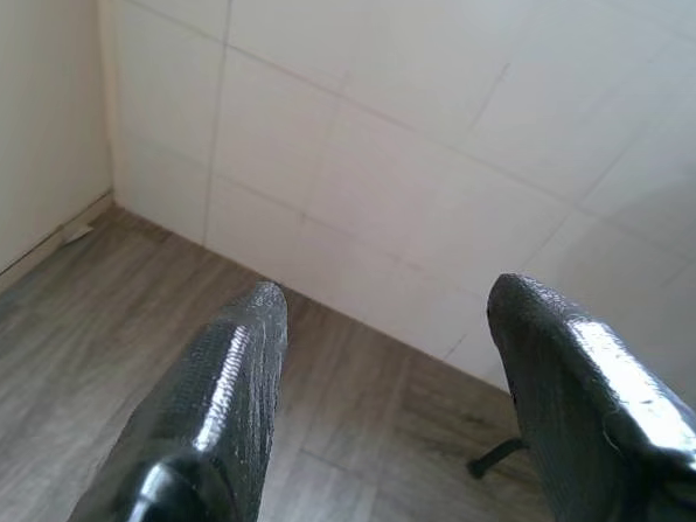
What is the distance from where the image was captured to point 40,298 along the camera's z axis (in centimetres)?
83.6

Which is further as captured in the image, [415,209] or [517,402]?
[415,209]

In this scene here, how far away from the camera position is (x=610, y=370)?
0.062 m

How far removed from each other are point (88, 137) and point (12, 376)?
1.387ft

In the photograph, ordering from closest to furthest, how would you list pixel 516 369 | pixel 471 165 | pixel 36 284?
pixel 516 369 < pixel 471 165 < pixel 36 284

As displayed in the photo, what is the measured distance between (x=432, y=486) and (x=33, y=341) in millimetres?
725

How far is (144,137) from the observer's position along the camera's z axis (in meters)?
0.872

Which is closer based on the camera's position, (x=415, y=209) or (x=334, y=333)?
(x=415, y=209)

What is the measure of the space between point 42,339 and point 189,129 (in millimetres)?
436

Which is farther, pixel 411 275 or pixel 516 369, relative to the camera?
pixel 411 275

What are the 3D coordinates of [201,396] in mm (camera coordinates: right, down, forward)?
(-19, 17, 60)

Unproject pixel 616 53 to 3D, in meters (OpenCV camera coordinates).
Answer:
(0.321, -0.249, 0.564)

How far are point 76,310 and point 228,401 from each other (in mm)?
912

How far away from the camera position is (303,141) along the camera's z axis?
776 mm

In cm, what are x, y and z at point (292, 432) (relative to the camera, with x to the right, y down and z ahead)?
(-9.5, 29.3, 80.6)

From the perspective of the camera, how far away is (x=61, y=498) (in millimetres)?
644

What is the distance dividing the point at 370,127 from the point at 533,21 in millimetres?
257

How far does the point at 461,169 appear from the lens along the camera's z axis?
0.716 meters

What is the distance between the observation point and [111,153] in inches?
36.27

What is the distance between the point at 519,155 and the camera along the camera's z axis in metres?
0.673

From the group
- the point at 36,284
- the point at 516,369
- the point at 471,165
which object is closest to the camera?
the point at 516,369

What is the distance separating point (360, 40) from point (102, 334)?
646 millimetres

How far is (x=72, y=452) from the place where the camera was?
0.690m
